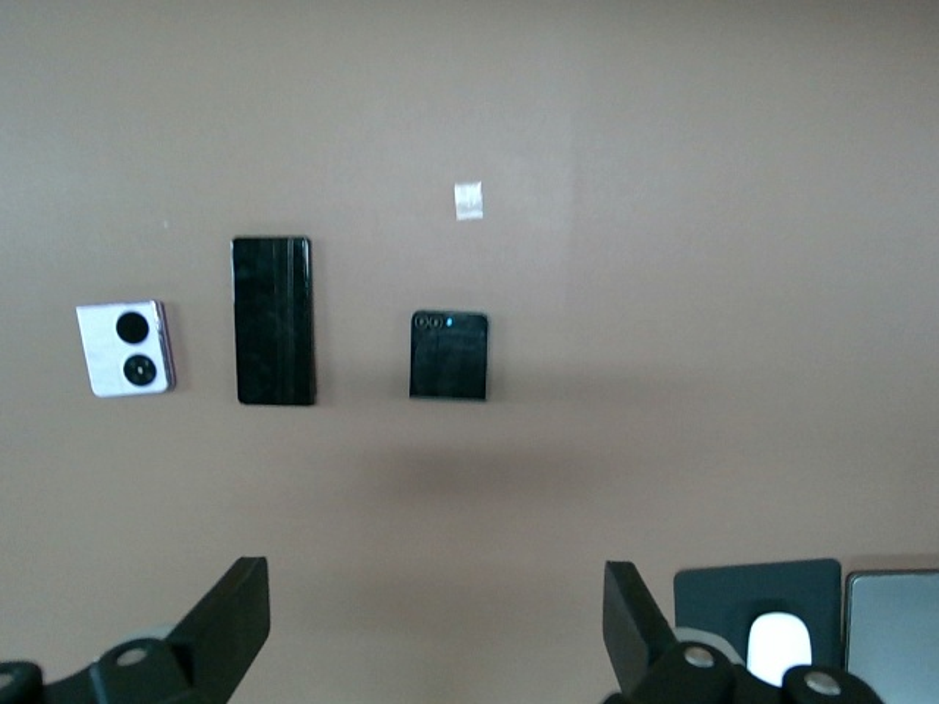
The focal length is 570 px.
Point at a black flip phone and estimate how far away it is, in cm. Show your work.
Pixel: (272, 267)
Edge pixels: (271, 238), (276, 404)
Size in the image = sqrt((276 - 271)^2 + (404 - 238)^2) = 166 px
Physical size: about 15.3 cm
Depth = focal length * physical size / size in the image = 570 * 15.3 / 166 = 52.5 cm
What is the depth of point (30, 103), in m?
0.51
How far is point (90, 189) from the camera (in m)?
0.52
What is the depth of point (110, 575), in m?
0.58
